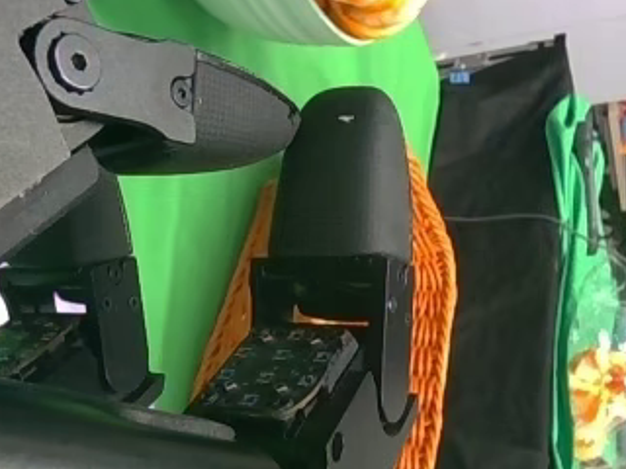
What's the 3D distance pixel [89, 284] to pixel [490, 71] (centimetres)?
About 121.2 cm.
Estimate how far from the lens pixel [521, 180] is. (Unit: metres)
About 1.150 m.
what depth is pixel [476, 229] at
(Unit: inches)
About 44.4 in.
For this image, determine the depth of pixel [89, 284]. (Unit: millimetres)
About 163 mm.
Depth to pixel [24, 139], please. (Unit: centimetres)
About 10.3 cm.
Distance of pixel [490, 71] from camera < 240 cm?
Yes.
